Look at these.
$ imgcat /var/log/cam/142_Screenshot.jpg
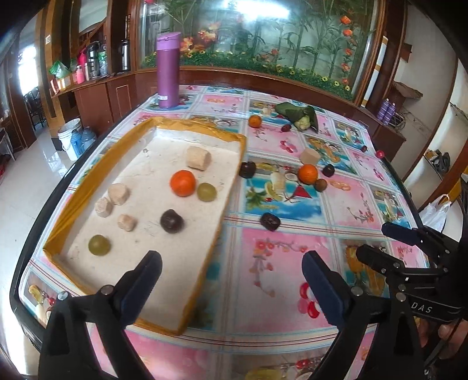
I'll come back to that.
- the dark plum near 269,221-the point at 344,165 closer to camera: the dark plum near 269,221
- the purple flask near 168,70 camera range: 348 mm
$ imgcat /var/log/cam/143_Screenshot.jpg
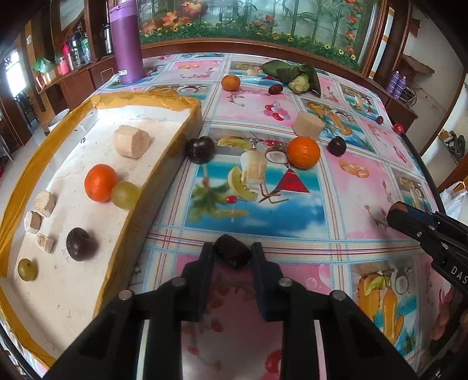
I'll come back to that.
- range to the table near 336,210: 154 mm
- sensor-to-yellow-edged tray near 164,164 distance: 122 mm
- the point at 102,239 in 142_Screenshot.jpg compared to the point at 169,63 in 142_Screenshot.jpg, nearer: the point at 102,239 in 142_Screenshot.jpg
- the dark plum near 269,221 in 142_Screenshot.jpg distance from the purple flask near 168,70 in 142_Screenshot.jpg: 437 mm
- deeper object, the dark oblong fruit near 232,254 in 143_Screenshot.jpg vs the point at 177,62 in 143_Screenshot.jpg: the point at 177,62 in 143_Screenshot.jpg
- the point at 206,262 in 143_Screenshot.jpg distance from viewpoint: 92 mm
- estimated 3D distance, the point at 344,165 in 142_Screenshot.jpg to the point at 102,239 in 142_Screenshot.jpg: 469 mm
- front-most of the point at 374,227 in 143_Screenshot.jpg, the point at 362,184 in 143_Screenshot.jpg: the point at 374,227 in 143_Screenshot.jpg
